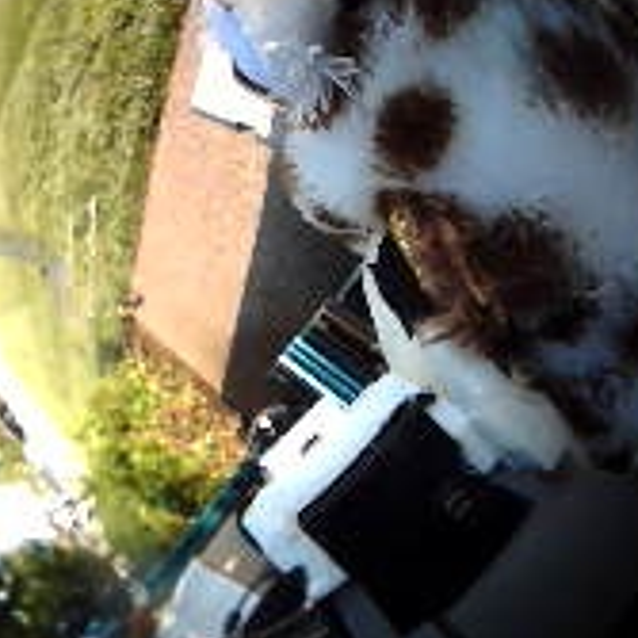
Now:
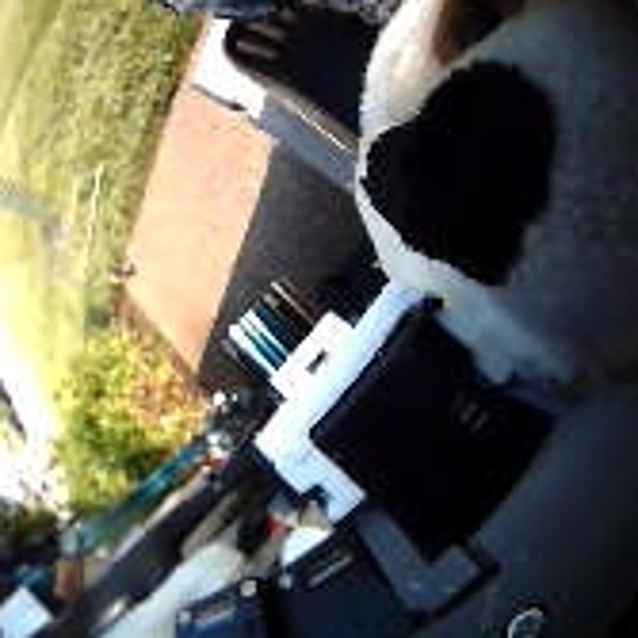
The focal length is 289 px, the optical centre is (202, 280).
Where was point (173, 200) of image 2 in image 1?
[173, 224]
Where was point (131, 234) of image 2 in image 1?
[134, 264]
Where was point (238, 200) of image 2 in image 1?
[240, 217]
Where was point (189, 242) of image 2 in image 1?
[195, 264]
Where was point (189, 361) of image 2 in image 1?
[211, 382]
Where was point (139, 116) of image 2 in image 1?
[126, 145]
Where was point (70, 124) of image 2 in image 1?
[55, 161]
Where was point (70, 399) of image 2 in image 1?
[96, 437]
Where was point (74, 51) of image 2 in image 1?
[49, 88]
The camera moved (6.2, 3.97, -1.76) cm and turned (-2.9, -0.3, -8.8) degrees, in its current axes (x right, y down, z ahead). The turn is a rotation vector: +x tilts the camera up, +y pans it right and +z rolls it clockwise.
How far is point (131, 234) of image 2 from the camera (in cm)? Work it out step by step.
In image 1: (134, 264)
Lens distortion: small
Without the rotation = (134, 264) rotated by (2.9, 0.3, 8.8) degrees = (140, 239)
Shift in x = 140 − 131 = 9 px, too small to triangulate
Estimated depth ≈ 188.2 cm
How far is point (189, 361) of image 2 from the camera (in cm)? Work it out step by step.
In image 1: (211, 382)
Lens distortion: small
Without the rotation = (211, 382) rotated by (2.9, 0.3, 8.8) degrees = (198, 366)
Shift in x = 198 − 189 = 9 px, too small to triangulate
Estimated depth ≈ 190.6 cm
